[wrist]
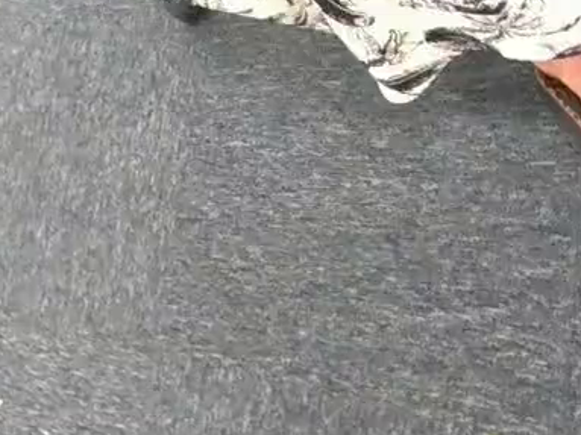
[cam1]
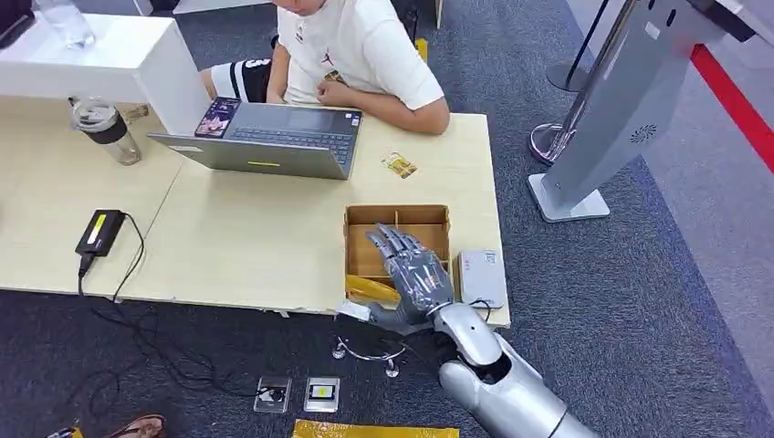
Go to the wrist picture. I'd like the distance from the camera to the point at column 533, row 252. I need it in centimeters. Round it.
57 centimeters.
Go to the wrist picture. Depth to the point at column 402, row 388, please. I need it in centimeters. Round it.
61 centimeters.
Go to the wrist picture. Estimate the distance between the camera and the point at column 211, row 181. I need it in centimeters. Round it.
76 centimeters.
